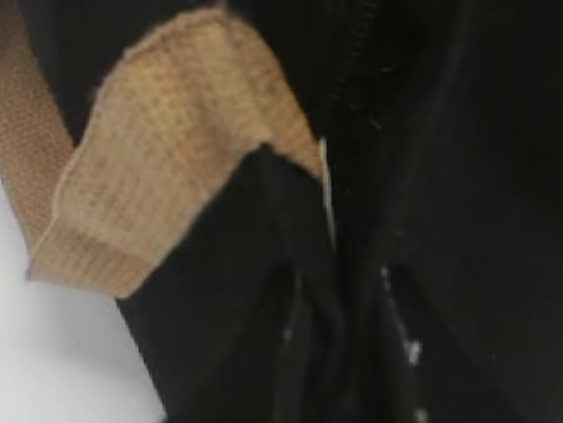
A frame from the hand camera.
What depth would a depth sensor at the camera report for the surface at (5,278)?
Relative to the camera, the surface at (5,278) sits at a depth of 260 millimetres.

How much more distant than the surface at (305,303) is the surface at (75,344)?
The distance from the camera to the surface at (75,344) exceeds that to the surface at (305,303) by 151 millimetres.

Work out how far the surface at (54,400) is from the camera's viewpoint.
In this image, the depth of the surface at (54,400) is roughly 250 millimetres.

I'd like to know the distance between the surface at (115,344) and the surface at (305,303).
Going straight from the surface at (115,344) to the surface at (305,303) covers 161 millimetres.

What's the distance from my viewpoint to the surface at (66,335)?
The z-distance from the camera to the surface at (66,335) is 255 millimetres.

camera to the surface at (115,344) distance pls
The estimated depth of the surface at (115,344) from the camera is 254 millimetres.

distance from camera to the surface at (440,369)?
Along the camera's viewing axis, the surface at (440,369) is 91 millimetres out.

